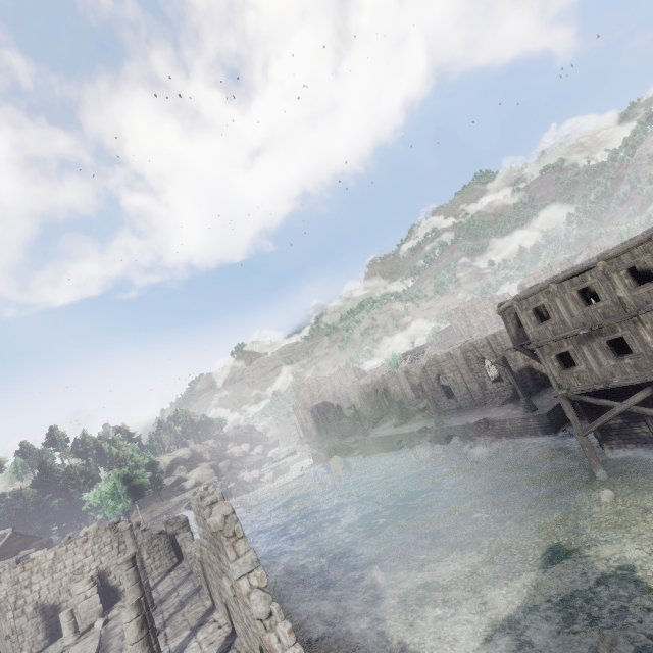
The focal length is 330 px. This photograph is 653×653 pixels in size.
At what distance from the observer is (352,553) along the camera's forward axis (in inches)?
813

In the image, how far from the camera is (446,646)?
11.3 m

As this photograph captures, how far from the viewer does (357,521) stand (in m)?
25.4

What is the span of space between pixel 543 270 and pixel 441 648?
56.8 m

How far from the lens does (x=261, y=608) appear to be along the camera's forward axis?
853 centimetres

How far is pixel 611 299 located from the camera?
607 inches

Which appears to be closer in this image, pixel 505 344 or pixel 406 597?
pixel 406 597

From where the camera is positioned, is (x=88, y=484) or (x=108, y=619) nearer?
(x=108, y=619)

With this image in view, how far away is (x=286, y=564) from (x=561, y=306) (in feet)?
78.1

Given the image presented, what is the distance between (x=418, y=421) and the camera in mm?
40656

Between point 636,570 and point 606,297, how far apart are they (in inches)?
434

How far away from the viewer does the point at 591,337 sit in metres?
16.4

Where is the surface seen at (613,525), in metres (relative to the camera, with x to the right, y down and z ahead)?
(12.11, 8.41, 13.77)

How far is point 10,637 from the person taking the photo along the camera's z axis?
704 inches

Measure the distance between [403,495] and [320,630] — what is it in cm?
1373

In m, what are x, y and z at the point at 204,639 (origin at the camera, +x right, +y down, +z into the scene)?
(-4.47, 11.46, 11.96)

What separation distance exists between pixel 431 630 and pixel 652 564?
807 cm

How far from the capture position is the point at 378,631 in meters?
13.1

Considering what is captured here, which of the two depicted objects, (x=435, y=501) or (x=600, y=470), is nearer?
(x=600, y=470)

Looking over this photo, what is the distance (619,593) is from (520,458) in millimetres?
13048

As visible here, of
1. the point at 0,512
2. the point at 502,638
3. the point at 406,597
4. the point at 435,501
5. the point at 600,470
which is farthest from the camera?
the point at 0,512

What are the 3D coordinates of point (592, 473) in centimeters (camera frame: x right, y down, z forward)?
(1451, 805, 1783)

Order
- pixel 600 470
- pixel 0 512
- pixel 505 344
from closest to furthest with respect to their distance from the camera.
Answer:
pixel 600 470 → pixel 505 344 → pixel 0 512
